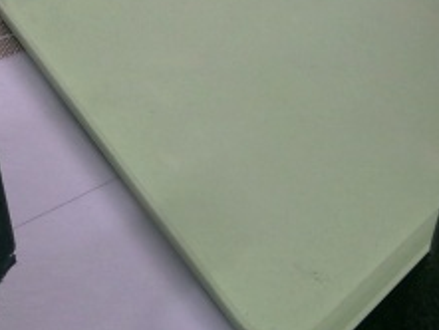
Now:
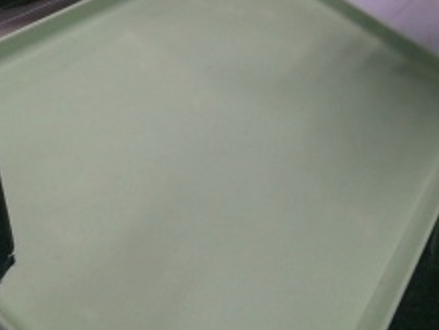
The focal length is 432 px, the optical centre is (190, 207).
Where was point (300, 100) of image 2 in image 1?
[394, 39]
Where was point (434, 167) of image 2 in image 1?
out of view
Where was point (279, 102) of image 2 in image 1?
[373, 36]
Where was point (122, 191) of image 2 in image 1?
[215, 74]
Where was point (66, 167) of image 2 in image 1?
[170, 43]
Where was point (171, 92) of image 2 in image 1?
[274, 4]
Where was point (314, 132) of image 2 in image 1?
[402, 69]
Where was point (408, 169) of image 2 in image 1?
out of view
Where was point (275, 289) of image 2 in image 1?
[337, 186]
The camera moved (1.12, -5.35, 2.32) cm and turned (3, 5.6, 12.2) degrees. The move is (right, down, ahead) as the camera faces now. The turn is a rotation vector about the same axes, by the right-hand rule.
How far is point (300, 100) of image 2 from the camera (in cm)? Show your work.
Match in image 1: (394, 39)
Lens distortion: small
With the camera's turn undone = (394, 39) rotated by (-3, -5.6, -12.2) degrees = (306, 37)
Parallax in y = 37 - 100 = -63 px
Pixels from centre = 37 - 207 = -170 px
Depth = (focal length * move down - pixels from centre * move ahead) / parallax = (432 * (-5.35) - (-170) * 2.32) / (-63) = (-2311.2 - (-394.4)) / (-63) = -1916.8 / (-63) = 30.4 cm
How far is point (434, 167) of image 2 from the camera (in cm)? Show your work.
Match in image 1: out of view, so can't triangulate
Depth by eye ≈ 29.6 cm
